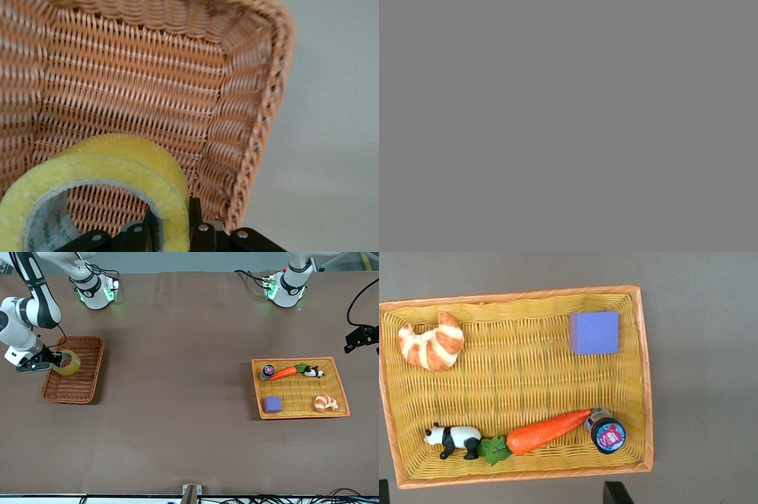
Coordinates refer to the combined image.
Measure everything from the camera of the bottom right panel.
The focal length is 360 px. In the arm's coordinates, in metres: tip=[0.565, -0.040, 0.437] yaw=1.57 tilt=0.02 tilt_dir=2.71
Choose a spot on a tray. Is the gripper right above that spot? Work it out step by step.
Tray: at (505, 296)
Going straight down, the gripper lands at: (511, 385)
Gap right in the picture: about -0.003 m
Gap up in the picture: about 0.137 m
Picture right, in the arm's axes = (cos(yaw), sin(yaw)) = (cos(1.57), sin(1.57)) = (0.001, 1.000)
Picture up, in the arm's axes = (-sin(yaw), cos(yaw)) = (-1.000, 0.001)
Move = gap right * picture right + gap up * picture up = -0.003 * (0.001, 1.000) + 0.137 * (-1.000, 0.001) = (-0.137, -0.003) m
New position = tip + move = (0.565, -0.040) + (-0.137, -0.003) = (0.428, -0.043) m
Distance to move = sqrt((-0.137)^2 + (-0.003)^2) = 0.137 m
Lined up (within 0.02 m)? 0.137 >= 0.02, so no
